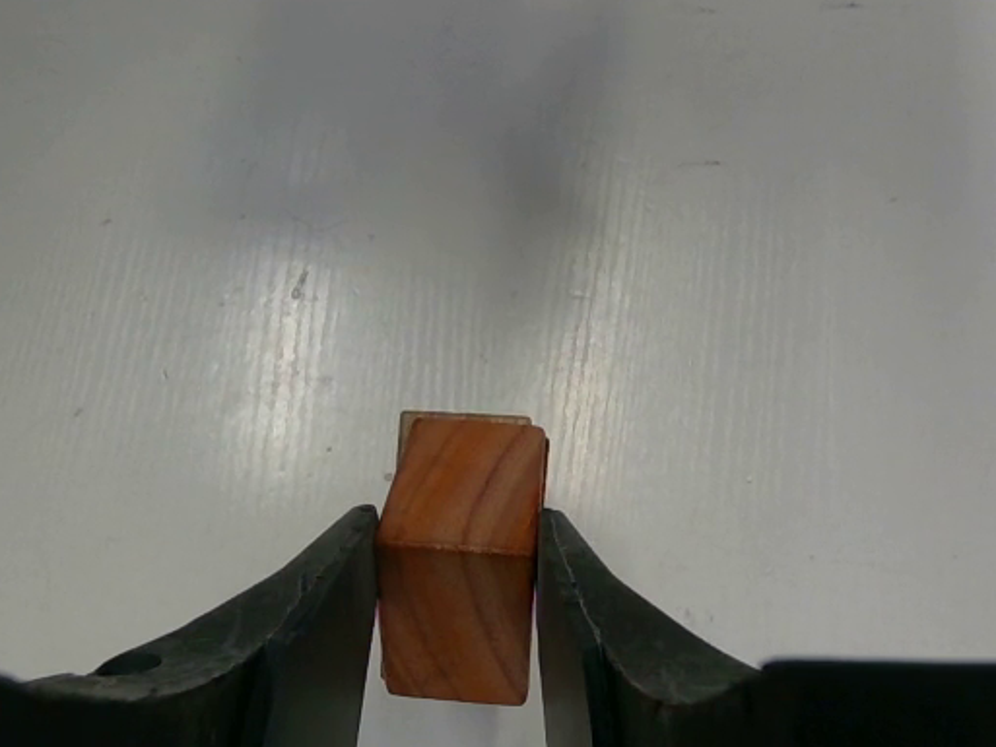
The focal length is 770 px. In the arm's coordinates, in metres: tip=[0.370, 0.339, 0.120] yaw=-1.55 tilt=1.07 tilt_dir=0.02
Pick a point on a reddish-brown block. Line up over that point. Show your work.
Reddish-brown block: pixel (457, 534)
Where the gripper would land: (456, 527)
Offset right in the picture ~ 0.000 m
Offset up in the picture ~ -0.002 m
Picture right, in the arm's axes = (cos(yaw), sin(yaw)) = (cos(-1.55), sin(-1.55)) = (0.021, -1.000)
Picture up, in the arm's axes = (-sin(yaw), cos(yaw)) = (1.000, 0.021)
Move = offset right * picture right + offset up * picture up = 0.000 * (0.021, -1.000) + (-0.002) * (1.000, 0.021) = (-0.002, 0.000) m
New position = tip + move = (0.370, 0.339) + (-0.002, 0.000) = (0.368, 0.339) m
Length of the move = sqrt((-0.002)**2 + 0.000**2) = 0.002 m
Lined up to begin with (within 0.02 m)? 0.002 < 0.02, so yes
